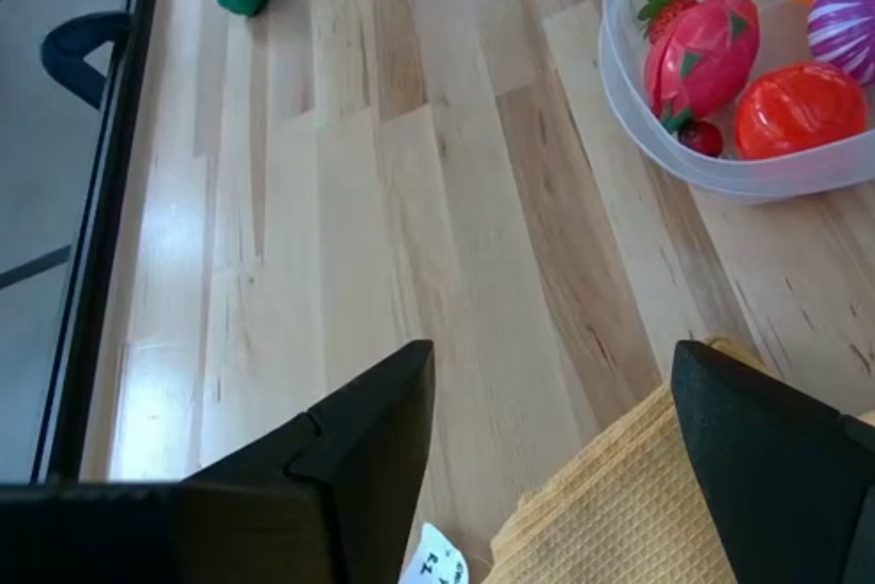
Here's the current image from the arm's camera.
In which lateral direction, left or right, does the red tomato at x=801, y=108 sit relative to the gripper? Right, judging by the image.
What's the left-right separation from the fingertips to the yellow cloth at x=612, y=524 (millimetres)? Just about 27 millimetres right.
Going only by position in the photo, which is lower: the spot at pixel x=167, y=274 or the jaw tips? In the photo, the jaw tips appear lower than the spot at pixel x=167, y=274.
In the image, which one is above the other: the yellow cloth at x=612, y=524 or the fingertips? The fingertips appear above the yellow cloth at x=612, y=524 in the image.
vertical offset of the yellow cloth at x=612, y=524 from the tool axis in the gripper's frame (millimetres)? The gripper should go 107 millimetres down.
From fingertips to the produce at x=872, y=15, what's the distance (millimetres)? Around 237 millimetres, I'd say.
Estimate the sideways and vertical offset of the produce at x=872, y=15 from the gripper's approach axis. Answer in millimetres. It's 144 millimetres right and 76 millimetres up.
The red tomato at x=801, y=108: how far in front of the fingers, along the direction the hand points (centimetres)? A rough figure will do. About 16 centimetres, forward only.
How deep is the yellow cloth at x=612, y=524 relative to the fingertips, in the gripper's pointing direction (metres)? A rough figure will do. Approx. 0.07 metres.
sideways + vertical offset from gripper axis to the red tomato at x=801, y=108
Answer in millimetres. Go 116 millimetres right and 37 millimetres up.
